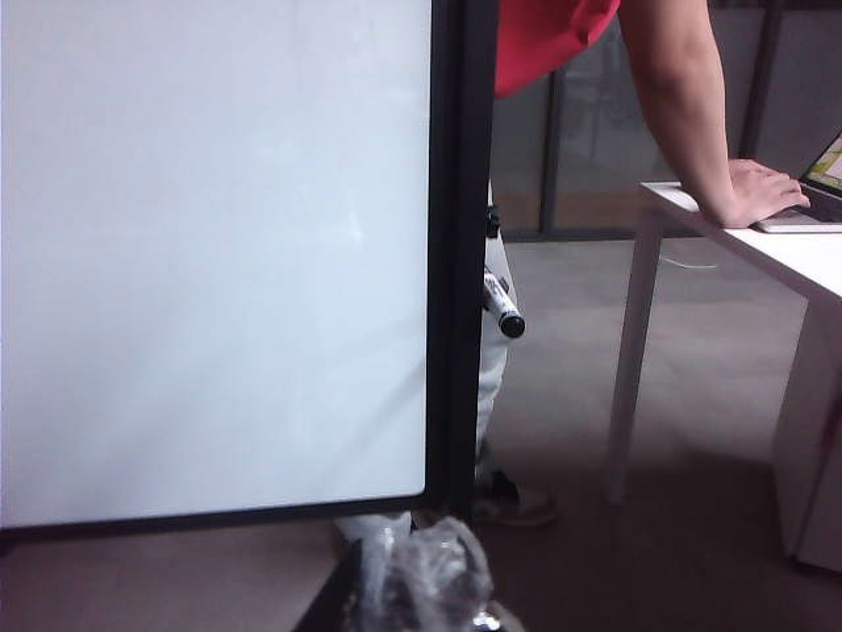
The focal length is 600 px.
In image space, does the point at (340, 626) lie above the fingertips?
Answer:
no
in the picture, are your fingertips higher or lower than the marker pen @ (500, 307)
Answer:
lower
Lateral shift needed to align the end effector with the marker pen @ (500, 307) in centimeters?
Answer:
right by 4.9
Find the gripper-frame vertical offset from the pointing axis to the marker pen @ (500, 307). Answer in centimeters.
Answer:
down by 11.4
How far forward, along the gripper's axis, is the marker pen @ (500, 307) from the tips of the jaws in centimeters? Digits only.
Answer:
26.6
